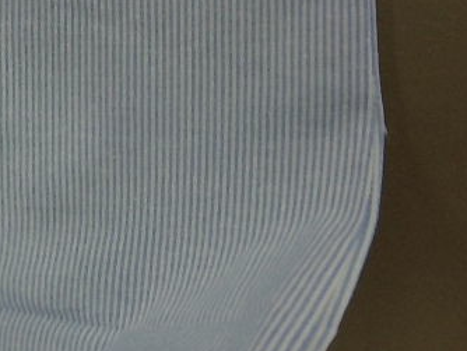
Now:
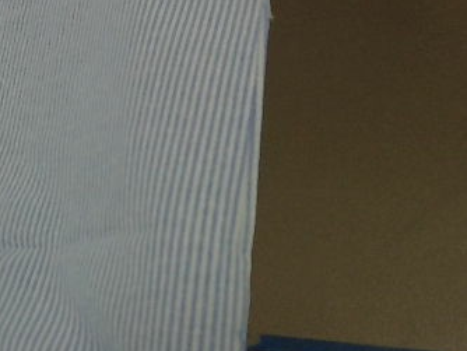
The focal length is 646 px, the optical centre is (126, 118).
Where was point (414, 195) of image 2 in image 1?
out of view
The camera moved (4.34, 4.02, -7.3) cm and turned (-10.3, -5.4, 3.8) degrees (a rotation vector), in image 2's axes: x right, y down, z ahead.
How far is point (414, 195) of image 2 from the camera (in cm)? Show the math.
Match in image 1: out of view, so can't triangulate
Depth by eye ≈ 27.7 cm
